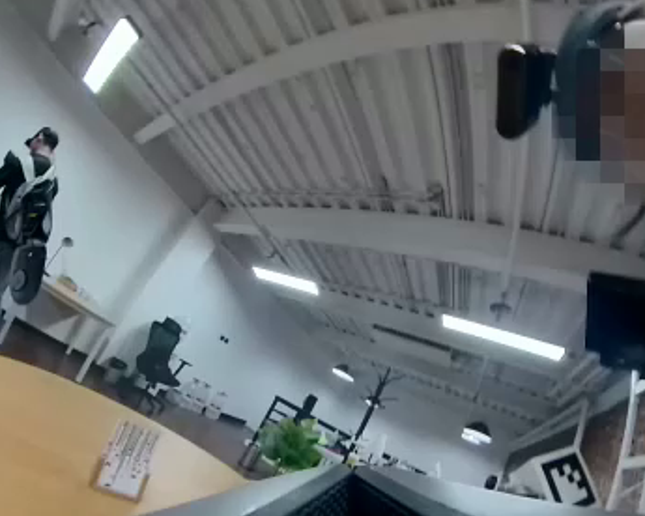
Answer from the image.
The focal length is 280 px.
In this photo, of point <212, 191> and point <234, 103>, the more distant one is point <212, 191>.
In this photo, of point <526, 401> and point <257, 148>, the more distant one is point <526, 401>.
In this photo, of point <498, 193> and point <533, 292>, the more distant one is point <533, 292>.
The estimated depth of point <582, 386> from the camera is 7.8 feet.
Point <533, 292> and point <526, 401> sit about 8.8 feet from each other.
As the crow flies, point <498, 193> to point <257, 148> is 8.1 feet.
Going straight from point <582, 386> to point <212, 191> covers 19.4 feet.
